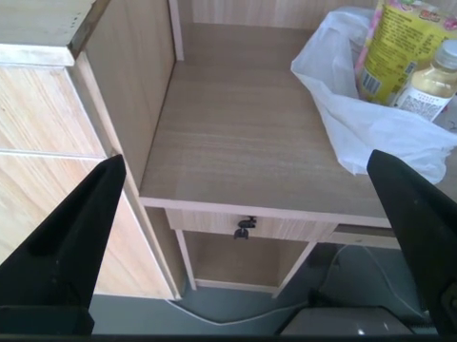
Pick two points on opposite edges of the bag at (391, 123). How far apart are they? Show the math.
Physical span ≈ 30.3 cm
Endpoints: (309, 39), (443, 176)
Apparent span = √((443 − 309)² + (176 − 39)²) = 192 px
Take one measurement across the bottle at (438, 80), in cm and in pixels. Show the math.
Physical span ≈ 5.3 cm
Endpoints: (422, 68), (455, 93)
Apparent span = √((455 − 422)² + (93 − 68)²) = 41 px
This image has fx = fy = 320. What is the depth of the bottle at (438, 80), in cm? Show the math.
Distance = focal length × physical span ÷ apparent span = 320 × 5.3 ÷ 41 = 41.4 cm
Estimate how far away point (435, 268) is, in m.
0.09
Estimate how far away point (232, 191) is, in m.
0.47
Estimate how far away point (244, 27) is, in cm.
70.8
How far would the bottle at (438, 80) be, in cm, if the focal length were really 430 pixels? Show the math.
Distance = focal length × physical span ÷ apparent span = 430 × 5.3 ÷ 41 = 55.6 cm
